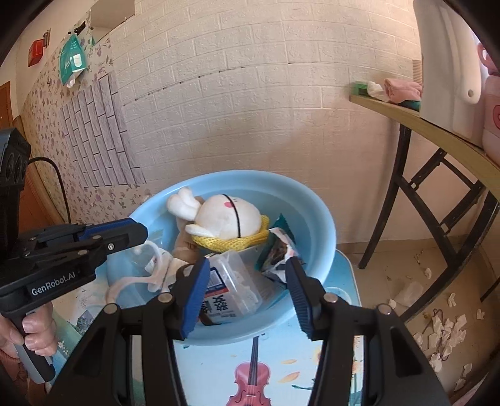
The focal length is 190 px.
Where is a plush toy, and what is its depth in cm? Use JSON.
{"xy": [224, 217], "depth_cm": 20.6}
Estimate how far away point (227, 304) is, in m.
0.125
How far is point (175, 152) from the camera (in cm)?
71.8
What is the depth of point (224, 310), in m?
0.127
